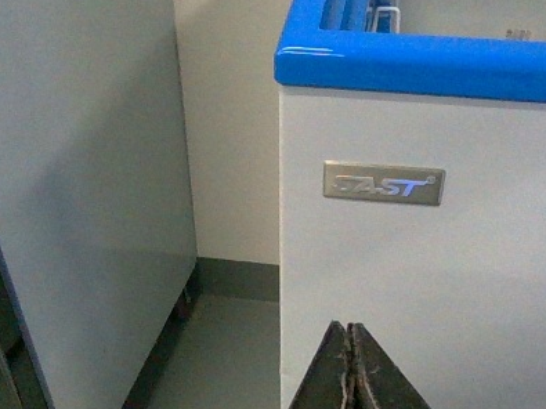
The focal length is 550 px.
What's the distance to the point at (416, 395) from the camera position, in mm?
Approx. 77 millimetres
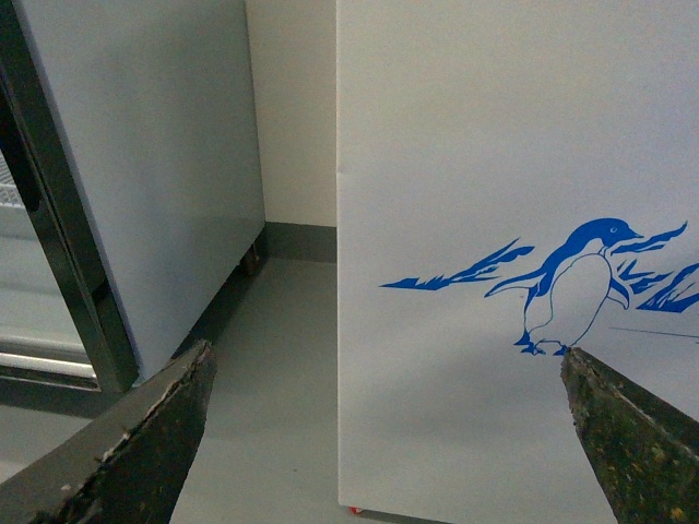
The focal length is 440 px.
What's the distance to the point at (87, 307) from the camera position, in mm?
Approx. 535 millimetres
